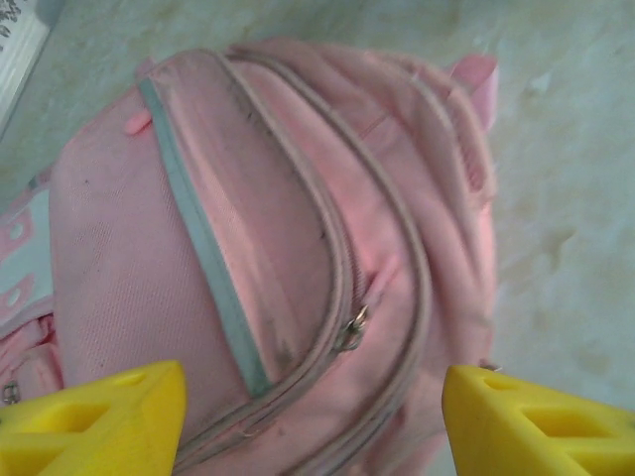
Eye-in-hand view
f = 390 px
camera to point (607, 103) distance pls
I need it in centimetres. A rough figure will do. Number only.

23

In this photo, does point (41, 318) lie less than 40 cm from the point the shot was taken from? (Y/N)

Y.

Point (142, 310) vs point (383, 114), which is nearer the lens?

point (142, 310)

Can you tell if point (82, 57) is more than 20 cm away from the camera? (Y/N)

Y.

Which object has the greater depth, point (364, 386) or point (93, 55)?

point (93, 55)

If you stretched a string from point (142, 310) straight to point (82, 57), how long would it be, in centimetres? A rough figure will do. Number only.

45

